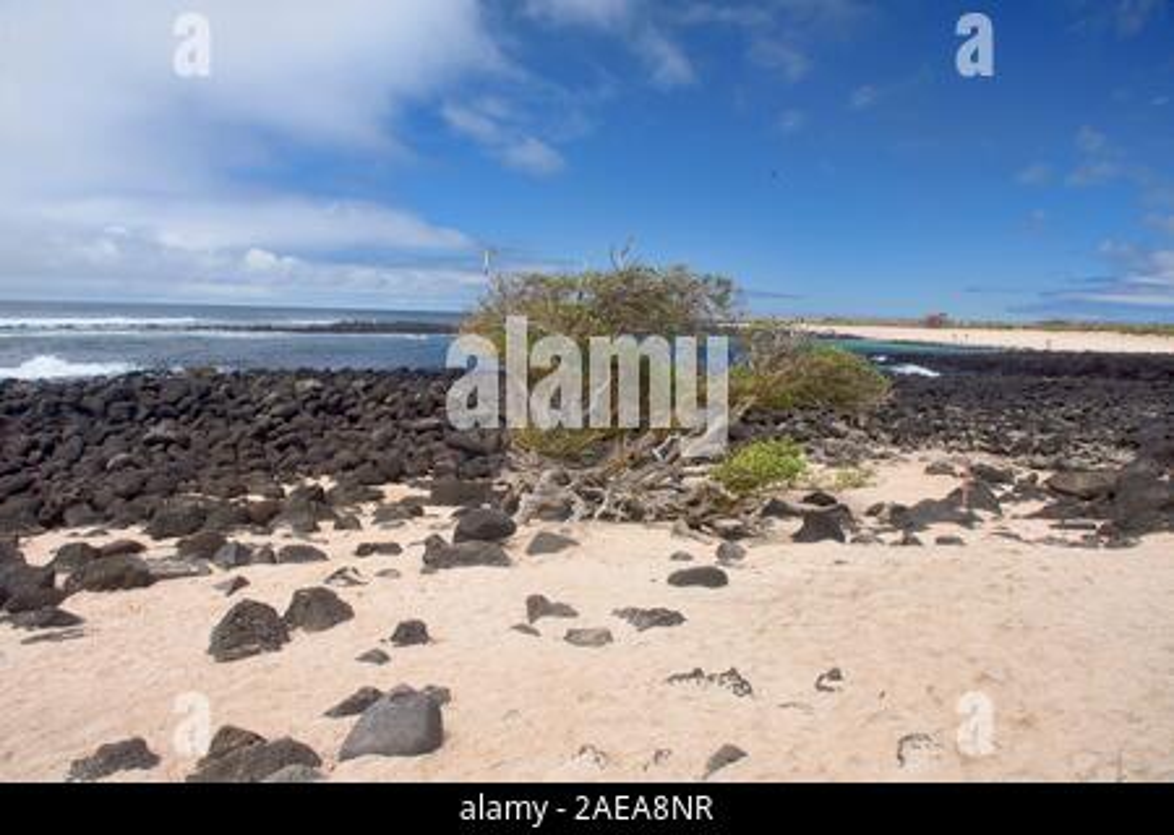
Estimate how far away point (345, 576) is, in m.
8.559
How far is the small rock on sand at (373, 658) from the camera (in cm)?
664.1
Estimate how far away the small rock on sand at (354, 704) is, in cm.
580.5
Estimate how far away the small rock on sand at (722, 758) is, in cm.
498.4
